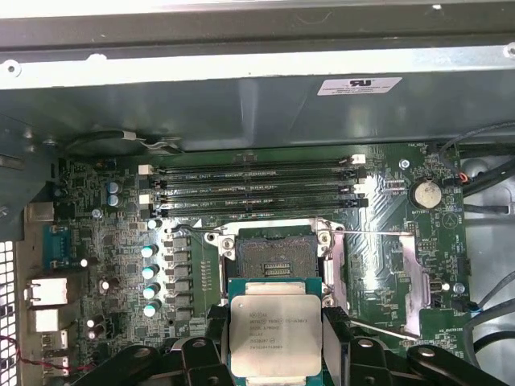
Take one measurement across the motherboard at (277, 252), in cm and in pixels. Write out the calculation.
True size ≈ 30.7 cm
Endpoints: (42, 258), (464, 249)
Size in pixels = √((464 - 42)² + (258 - 249)²) = 422 px
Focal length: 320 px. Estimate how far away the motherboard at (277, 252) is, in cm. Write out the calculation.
Distance from the camera = focal length × true size / size in pixels = 320 × 30.7 / 422 = 23.3 cm
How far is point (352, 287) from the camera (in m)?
0.236
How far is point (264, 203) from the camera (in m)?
0.235
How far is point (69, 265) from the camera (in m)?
0.230
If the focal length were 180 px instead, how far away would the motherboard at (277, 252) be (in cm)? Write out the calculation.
Distance from the camera = focal length × true size / size in pixels = 180 × 30.7 / 422 = 13.1 cm
